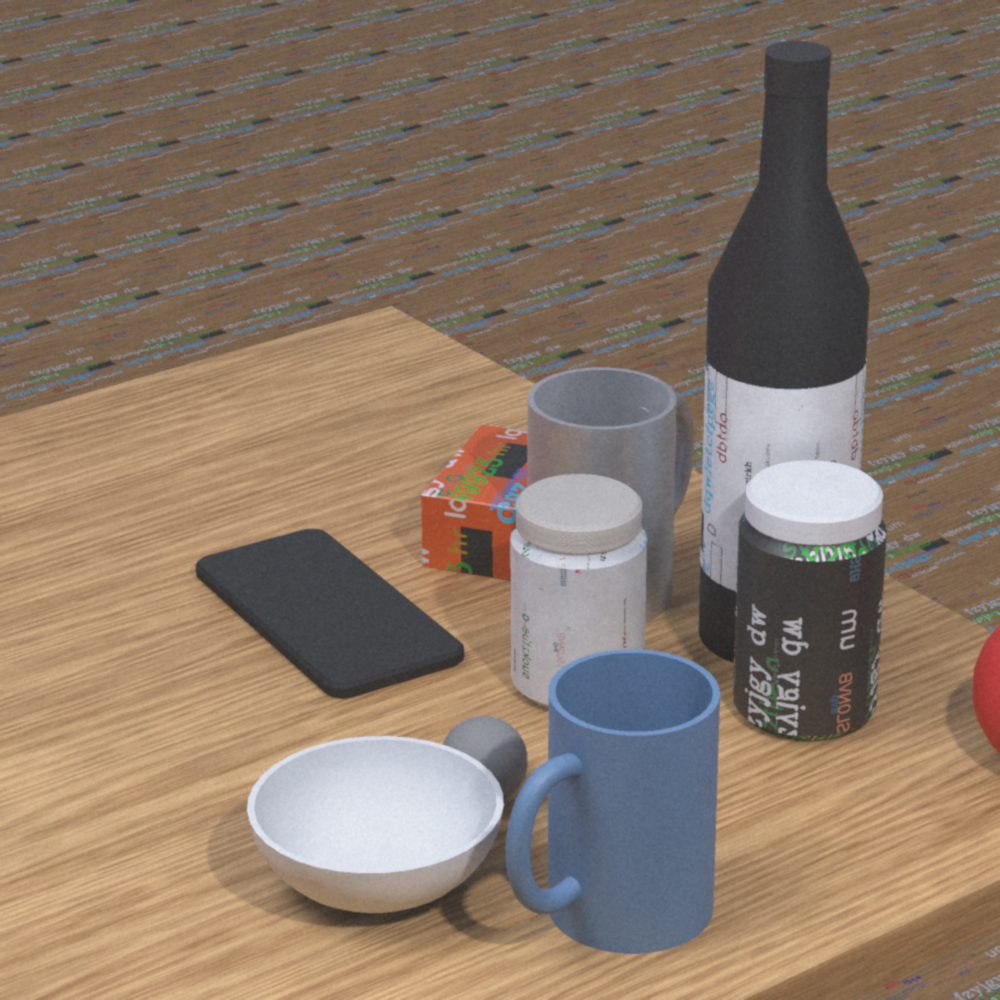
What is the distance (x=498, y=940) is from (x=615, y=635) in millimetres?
198

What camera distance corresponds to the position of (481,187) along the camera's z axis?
4302mm

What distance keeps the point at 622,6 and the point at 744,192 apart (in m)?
0.891

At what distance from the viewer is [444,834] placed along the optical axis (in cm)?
132.6

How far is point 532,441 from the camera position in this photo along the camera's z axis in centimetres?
148.9

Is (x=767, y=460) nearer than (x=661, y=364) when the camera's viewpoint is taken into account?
Yes

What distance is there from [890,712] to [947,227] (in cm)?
279.2

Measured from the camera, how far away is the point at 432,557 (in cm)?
156.5

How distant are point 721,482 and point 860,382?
81 mm

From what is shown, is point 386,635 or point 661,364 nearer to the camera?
point 386,635

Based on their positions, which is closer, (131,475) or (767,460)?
(767,460)

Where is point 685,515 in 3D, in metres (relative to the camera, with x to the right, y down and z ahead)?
(0.099, 0.008, 1.622)

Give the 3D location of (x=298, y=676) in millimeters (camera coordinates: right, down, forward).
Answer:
(-98, 86, 1469)

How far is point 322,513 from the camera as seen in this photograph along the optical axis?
1.627 metres

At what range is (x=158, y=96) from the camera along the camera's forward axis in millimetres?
4666

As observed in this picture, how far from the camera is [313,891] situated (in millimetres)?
1261

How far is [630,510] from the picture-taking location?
140.5 cm
